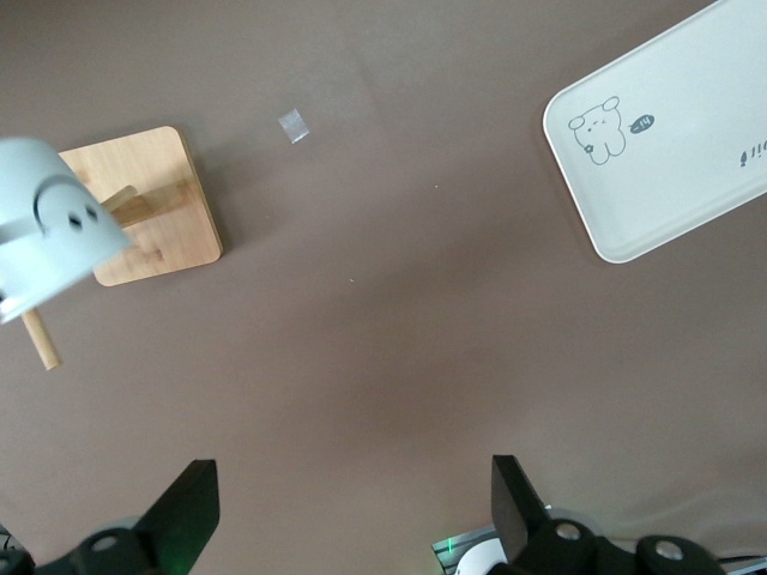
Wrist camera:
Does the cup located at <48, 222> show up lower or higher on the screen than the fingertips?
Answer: higher
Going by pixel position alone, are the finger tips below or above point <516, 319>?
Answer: below
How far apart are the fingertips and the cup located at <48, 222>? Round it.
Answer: 10 in
